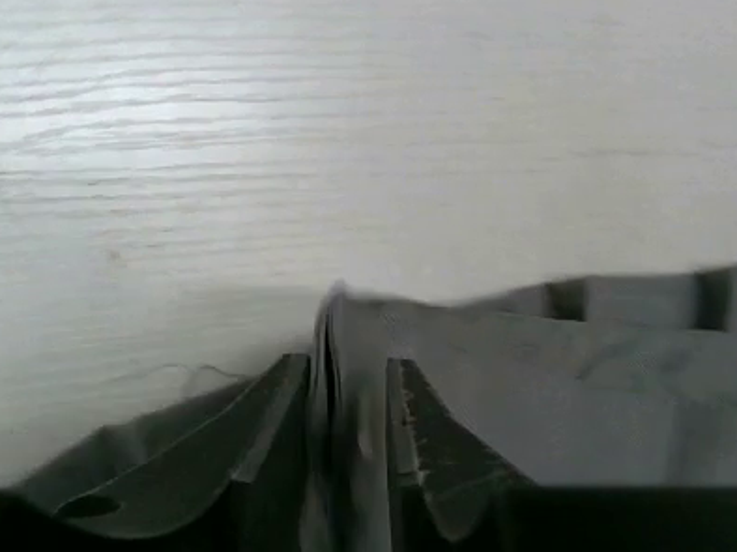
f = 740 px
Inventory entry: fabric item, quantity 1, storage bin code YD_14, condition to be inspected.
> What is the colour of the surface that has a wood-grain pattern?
The surface with the wood-grain pattern is a pale, whitish colour.
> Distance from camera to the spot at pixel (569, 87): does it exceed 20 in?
No
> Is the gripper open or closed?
The gripper is partly open, with a gap between its two fingers.
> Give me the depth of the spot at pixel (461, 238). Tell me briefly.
Maybe 8.8 in.
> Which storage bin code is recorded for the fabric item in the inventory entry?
The recorded storage bin code is YD_14.
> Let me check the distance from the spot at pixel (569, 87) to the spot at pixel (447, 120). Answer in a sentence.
I get 1.8 in.
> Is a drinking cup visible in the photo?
No, there is no drinking cup visible in the photo.
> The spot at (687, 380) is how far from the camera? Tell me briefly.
Looks like 9.3 in.
